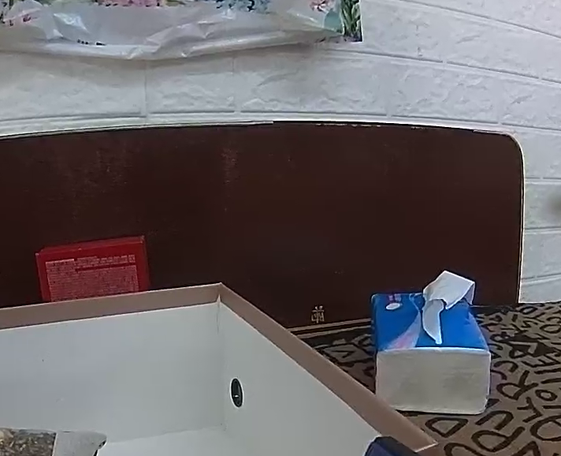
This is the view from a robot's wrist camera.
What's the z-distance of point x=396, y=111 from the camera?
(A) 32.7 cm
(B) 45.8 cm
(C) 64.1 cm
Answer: (C)
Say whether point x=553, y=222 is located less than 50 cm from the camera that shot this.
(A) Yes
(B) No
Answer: (B)
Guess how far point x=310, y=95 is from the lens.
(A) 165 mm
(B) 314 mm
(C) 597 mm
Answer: (C)
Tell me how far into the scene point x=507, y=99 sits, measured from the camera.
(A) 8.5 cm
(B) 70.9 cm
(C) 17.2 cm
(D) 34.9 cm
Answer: (B)
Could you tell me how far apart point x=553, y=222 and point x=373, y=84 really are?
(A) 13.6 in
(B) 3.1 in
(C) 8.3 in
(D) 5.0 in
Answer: (A)
